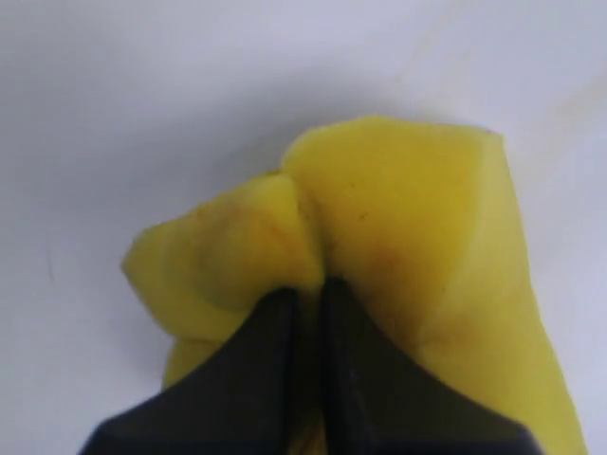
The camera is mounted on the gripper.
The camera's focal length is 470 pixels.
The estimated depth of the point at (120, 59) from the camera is 18.4 centimeters.
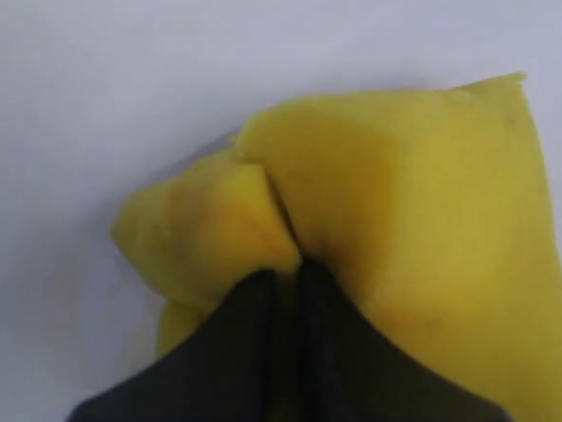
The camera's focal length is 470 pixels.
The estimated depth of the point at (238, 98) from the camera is 15.1 centimeters.
